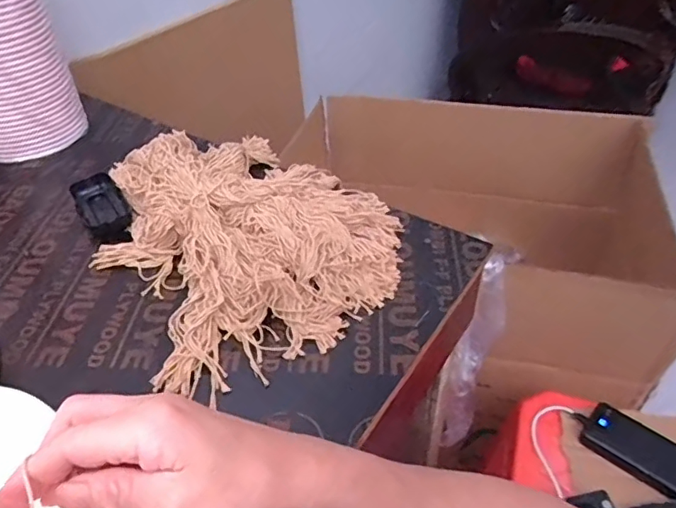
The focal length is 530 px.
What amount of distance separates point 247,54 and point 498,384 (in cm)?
108.5

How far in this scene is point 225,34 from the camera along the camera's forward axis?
145.0 centimetres

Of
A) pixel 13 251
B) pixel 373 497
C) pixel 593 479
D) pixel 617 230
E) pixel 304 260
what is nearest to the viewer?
pixel 373 497

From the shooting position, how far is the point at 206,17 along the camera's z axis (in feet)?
4.695

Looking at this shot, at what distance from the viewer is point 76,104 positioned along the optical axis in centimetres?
80.8

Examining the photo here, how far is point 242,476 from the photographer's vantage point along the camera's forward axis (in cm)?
25.2

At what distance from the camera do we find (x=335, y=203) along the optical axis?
2.012 ft

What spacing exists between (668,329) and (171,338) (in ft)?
2.218

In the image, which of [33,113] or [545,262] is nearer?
[33,113]

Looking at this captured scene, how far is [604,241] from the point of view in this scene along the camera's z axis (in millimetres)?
1243

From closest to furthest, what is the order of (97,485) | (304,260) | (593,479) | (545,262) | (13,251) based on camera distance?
(97,485), (304,260), (13,251), (593,479), (545,262)

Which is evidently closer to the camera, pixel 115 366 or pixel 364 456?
pixel 364 456

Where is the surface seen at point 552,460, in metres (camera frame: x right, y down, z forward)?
(0.304, 0.293, 0.754)

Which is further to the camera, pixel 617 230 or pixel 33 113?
pixel 617 230

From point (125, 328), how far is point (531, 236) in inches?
41.09

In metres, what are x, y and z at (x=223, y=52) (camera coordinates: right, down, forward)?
(-0.322, -0.567, 1.493)

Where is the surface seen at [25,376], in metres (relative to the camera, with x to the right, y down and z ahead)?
(-0.280, 0.109, 0.475)

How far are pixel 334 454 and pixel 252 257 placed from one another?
0.315 meters

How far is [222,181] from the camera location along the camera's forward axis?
599 mm

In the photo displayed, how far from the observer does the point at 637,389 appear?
873 millimetres

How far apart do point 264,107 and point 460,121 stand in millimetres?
657

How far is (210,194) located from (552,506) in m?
0.441

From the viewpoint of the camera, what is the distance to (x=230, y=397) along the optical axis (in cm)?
45.8
